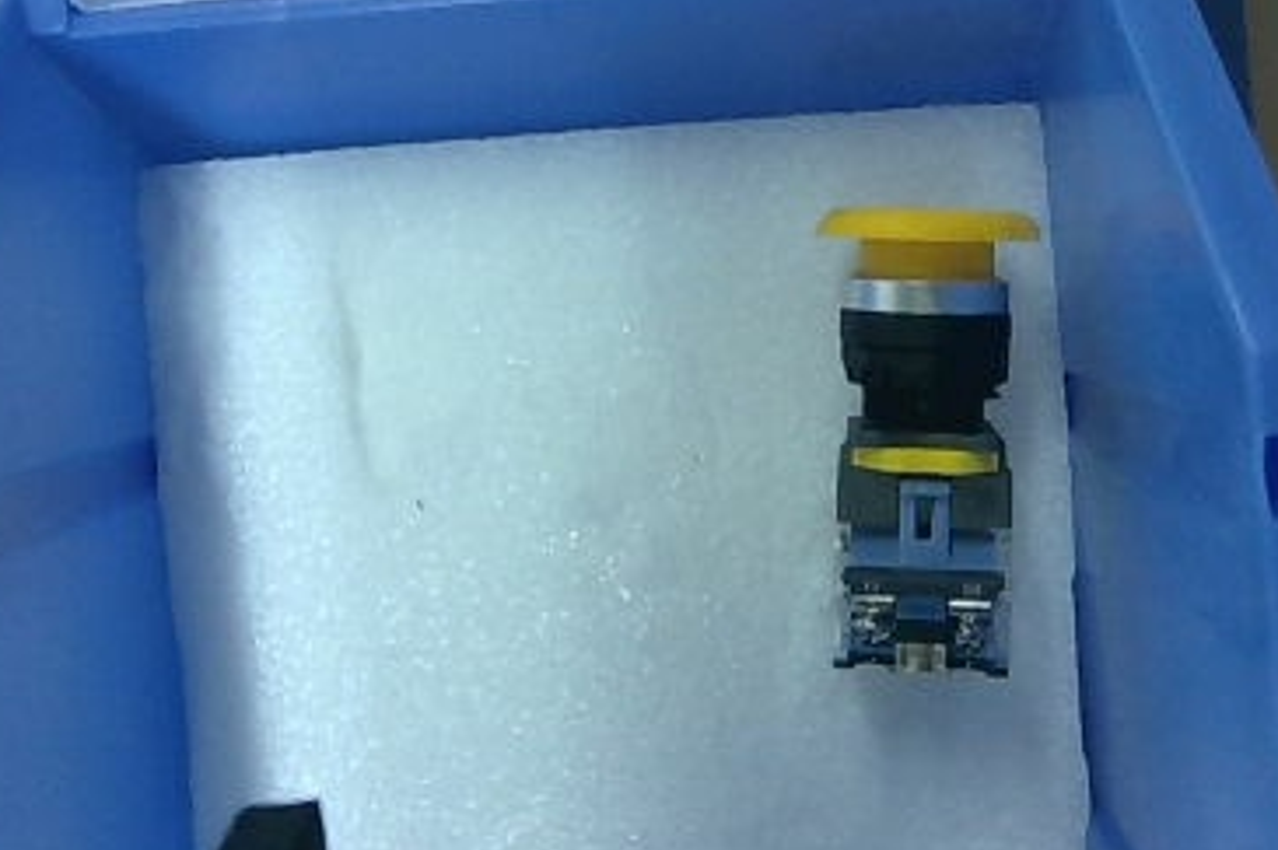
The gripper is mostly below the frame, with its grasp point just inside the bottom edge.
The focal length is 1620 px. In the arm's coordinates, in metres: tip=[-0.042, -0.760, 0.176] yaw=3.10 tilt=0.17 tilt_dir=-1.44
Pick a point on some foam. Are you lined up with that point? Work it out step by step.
Foam: at (509, 404)
Spot straight below the gripper: (783, 605)
Offset right in the picture ~ -0.052 m
Offset up in the picture ~ 0.039 m
Picture right, in the arm's axes = (cos(yaw), sin(yaw)) = (cos(3.10), sin(3.10)) = (-0.999, 0.042)
Picture up, in the arm's axes = (-sin(yaw), cos(yaw)) = (-0.042, -0.999)
Move = offset right * picture right + offset up * picture up = -0.052 * (-0.999, 0.042) + 0.039 * (-0.042, -0.999) = (0.050, -0.041) m
Goal = tip + move = (-0.042, -0.760) + (0.050, -0.041) = (0.008, -0.801) m
Distance to move = sqrt(0.050**2 + (-0.041)**2) = 0.065 m
Lined up (within 0.02 m)? 0.065 >= 0.02, so no
